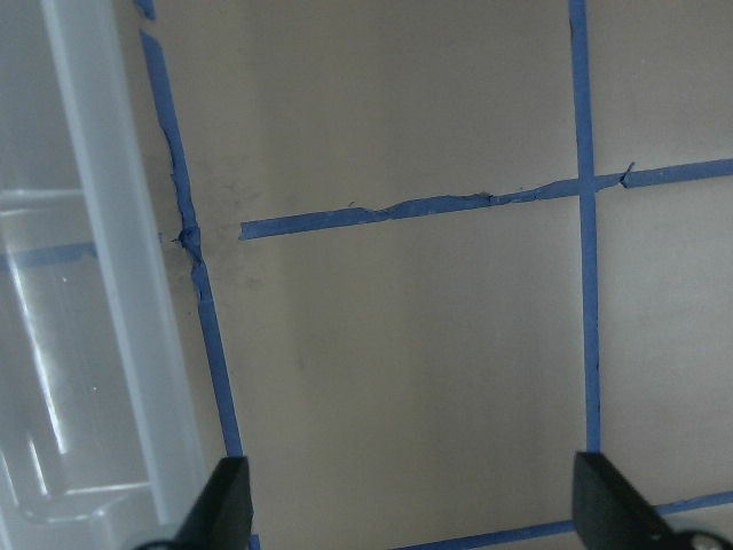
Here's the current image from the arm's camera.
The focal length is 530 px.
- What depth would a depth sensor at the camera report for point (364, 67) (cm)? A rough figure will do.
= 30
- how far is point (364, 67) from point (325, 118) in real life
Measure in cm. A rough figure will do.
= 4
- I'd like the distance from the camera to point (15, 463). Measure in cm. A rough figure will do.
= 33
- From the camera, how far is point (325, 118) (cm)? A rough figure will do.
= 30
- distance camera point (136, 118)
Measure in cm. A rough figure will do.
= 29
- Depth of point (320, 301) from the viewer (cm)? A rough figure will do.
= 33
